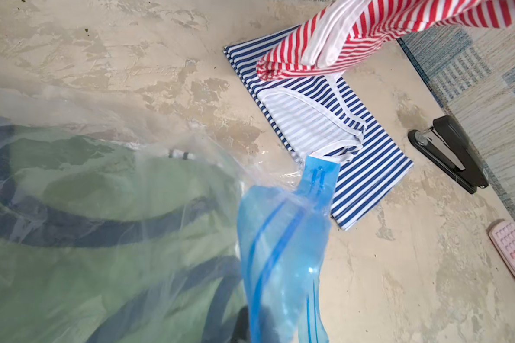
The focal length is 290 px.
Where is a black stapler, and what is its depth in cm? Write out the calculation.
Position in the image: (441, 142)
Opposite edges: (430, 128), (476, 186)
Size in pixels = √((476 - 430)² + (186 - 128)²) = 74 px
Real size ≈ 13.0 cm
Depth = focal length · real size / size in pixels = 290 · 13.0 / 74 = 50.9 cm
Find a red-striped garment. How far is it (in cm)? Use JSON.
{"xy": [484, 1], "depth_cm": 23.4}
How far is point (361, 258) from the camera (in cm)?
38.2
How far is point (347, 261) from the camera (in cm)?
37.2
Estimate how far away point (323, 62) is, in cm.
27.5
